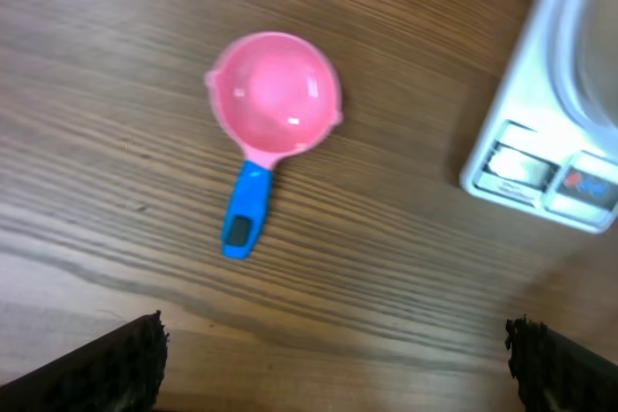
The end effector points straight at the pink scoop at (272, 80) after shifting 4.7 centimetres to the left and 4.0 centimetres up.
The fingertips would draw level with the scale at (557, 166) after a forward move of 20.6 centimetres.
Relative to the end effector, the scale falls on the right.
